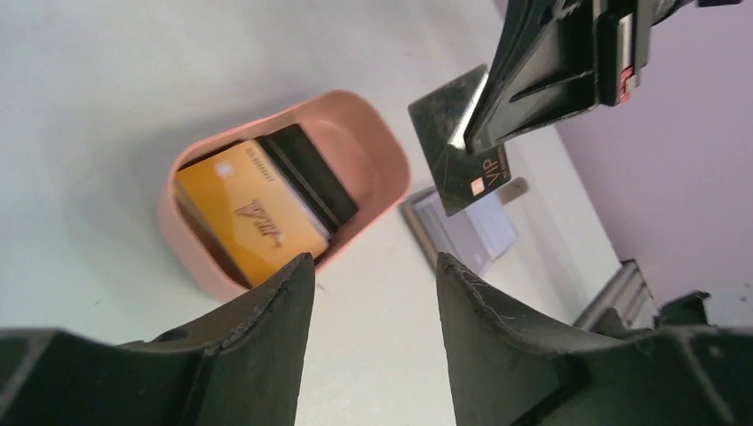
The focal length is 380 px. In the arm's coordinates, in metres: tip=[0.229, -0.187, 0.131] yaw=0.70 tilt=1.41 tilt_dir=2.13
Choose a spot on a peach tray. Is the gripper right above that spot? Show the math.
Peach tray: pixel (384, 155)
Where the gripper would land: (249, 317)
Gap right in the picture ≈ 0.080 m
Gap up in the picture ≈ 0.137 m
Picture right, in the arm's axes = (cos(yaw), sin(yaw)) = (cos(0.70), sin(0.70)) = (0.765, 0.644)
Picture up, in the arm's axes = (-sin(yaw), cos(yaw)) = (-0.644, 0.765)
Move = gap right × picture right + gap up × picture up = 0.080 × (0.765, 0.644) + 0.137 × (-0.644, 0.765) = (-0.027, 0.156) m
New position = tip + move = (0.229, -0.187) + (-0.027, 0.156) = (0.202, -0.031) m
Length of the move = √((-0.027)² + 0.156²) = 0.158 m
Lined up (within 0.02 m)? 0.158 ≥ 0.02, so no
